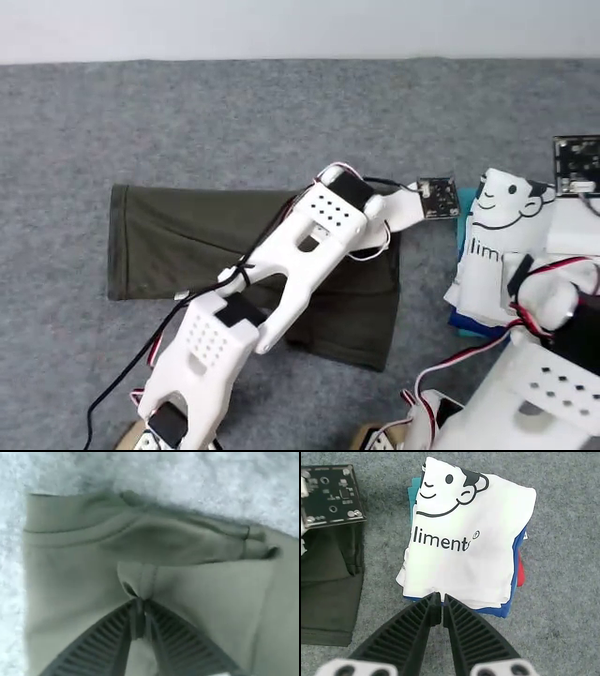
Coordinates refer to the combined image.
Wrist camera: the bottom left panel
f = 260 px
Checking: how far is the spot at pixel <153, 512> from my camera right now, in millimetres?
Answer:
about 122 mm
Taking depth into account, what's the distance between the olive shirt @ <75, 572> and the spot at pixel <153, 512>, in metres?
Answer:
about 0.052 m
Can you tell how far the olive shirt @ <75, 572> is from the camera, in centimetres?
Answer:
about 13.5 cm
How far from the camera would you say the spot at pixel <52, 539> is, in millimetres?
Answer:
about 131 mm
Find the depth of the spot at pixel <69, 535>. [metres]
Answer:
about 0.129 m
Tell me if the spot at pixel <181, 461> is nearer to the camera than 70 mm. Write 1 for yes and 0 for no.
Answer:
0
